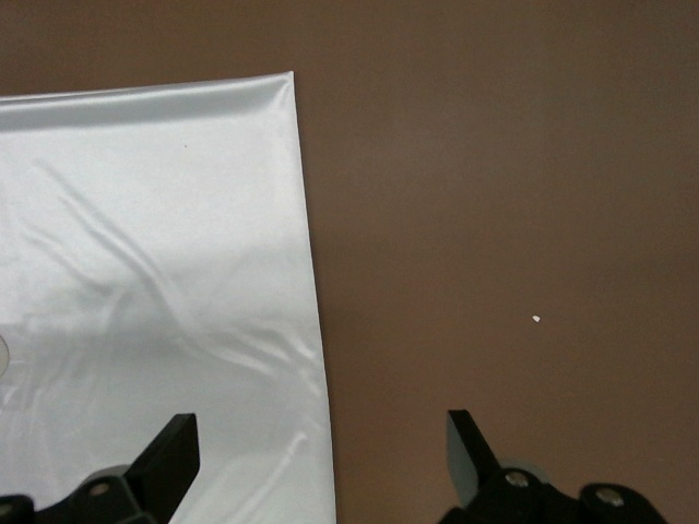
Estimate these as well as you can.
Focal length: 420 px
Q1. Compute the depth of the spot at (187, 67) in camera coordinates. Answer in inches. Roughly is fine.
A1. It's about 21 in away.

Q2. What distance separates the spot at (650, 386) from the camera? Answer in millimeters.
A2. It's roughly 605 mm from the lens.

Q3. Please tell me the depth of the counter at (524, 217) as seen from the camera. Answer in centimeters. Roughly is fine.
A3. Maybe 57 cm.

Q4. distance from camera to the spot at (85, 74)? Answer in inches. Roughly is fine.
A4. Roughly 21 in from the viewpoint.

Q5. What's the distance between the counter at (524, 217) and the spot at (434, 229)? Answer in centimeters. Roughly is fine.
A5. Looks like 12 cm.

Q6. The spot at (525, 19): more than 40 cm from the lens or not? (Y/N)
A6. Y

